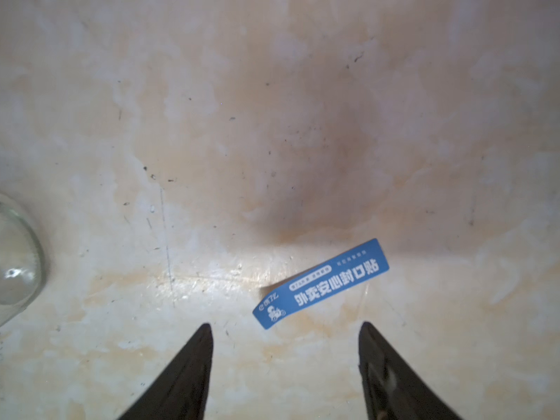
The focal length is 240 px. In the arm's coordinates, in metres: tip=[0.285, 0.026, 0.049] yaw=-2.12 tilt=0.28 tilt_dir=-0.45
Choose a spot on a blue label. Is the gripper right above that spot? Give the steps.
Blue label: pixel (361, 263)
Where the gripper would land: (286, 284)
Offset right in the image ≈ 0.042 m
Offset up in the image ≈ 0.013 m
Image right, in the arm's axes = (cos(yaw), sin(yaw)) = (cos(-2.12), sin(-2.12)) = (-0.522, -0.853)
Image up, in the arm's axes = (-sin(yaw), cos(yaw)) = (0.853, -0.522)
Move = offset right × image right + offset up × image up = 0.042 × (-0.522, -0.853) + 0.013 × (0.853, -0.522) = (-0.011, -0.043) m
Target = tip + move = (0.285, 0.026) + (-0.011, -0.043) = (0.274, -0.017) m
Distance to move = √((-0.011)² + (-0.043)²) = 0.044 m
Lined up (within 0.02 m)? 0.044 ≥ 0.02, so no
